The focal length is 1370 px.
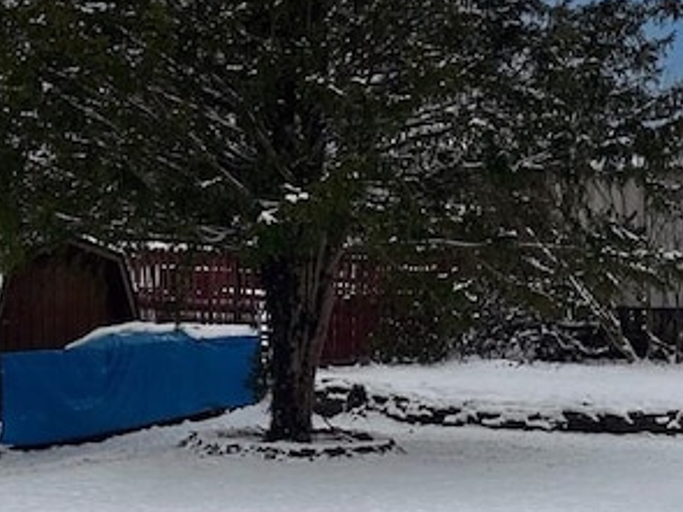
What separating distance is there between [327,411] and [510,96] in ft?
18.0

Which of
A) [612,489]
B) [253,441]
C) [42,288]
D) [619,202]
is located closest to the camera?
[612,489]

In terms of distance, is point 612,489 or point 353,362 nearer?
point 612,489

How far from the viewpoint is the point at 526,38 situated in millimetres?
13306

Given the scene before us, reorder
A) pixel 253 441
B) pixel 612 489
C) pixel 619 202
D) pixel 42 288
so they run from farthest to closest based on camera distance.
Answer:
pixel 619 202 → pixel 42 288 → pixel 253 441 → pixel 612 489

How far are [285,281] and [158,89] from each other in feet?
8.44

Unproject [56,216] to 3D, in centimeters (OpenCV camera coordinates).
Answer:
(-253, -35, 1230)

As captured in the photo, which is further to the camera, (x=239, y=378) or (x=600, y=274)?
(x=239, y=378)

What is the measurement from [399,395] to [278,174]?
5.17 meters

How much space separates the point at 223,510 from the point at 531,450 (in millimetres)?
4774

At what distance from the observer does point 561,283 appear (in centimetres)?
1323

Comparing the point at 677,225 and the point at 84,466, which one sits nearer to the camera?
the point at 84,466

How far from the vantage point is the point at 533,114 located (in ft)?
41.9

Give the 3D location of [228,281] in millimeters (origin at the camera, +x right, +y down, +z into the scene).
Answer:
(-1573, 352, 19110)

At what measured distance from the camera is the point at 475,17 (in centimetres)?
1245

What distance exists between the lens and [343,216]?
38.2ft

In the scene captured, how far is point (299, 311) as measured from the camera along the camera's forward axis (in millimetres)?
13938

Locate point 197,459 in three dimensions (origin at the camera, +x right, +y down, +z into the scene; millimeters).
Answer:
(-1365, 1941, 13166)

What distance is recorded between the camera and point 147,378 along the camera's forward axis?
15401mm

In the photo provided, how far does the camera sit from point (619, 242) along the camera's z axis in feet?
42.8

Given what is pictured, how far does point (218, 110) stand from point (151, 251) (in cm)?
237

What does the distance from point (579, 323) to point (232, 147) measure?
8635 mm

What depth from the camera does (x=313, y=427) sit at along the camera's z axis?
14996mm
